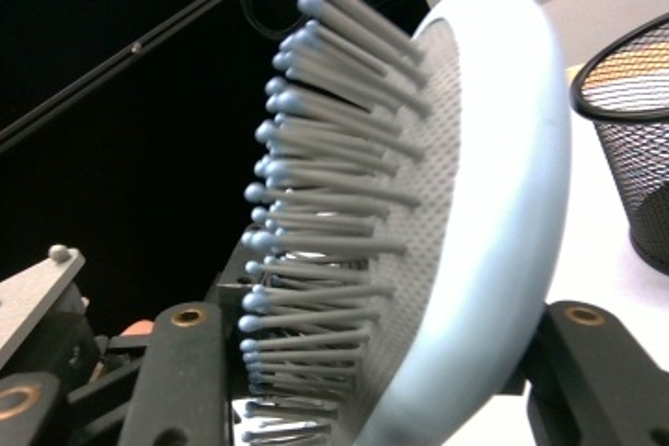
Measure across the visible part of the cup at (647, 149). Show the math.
Real size ≈ 11.4 cm
Edge pixels: (647, 25), (647, 262)
Size in pixels = 262 - 25 = 237 px
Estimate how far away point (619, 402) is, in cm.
5.3
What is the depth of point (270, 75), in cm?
134.1
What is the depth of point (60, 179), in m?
1.039
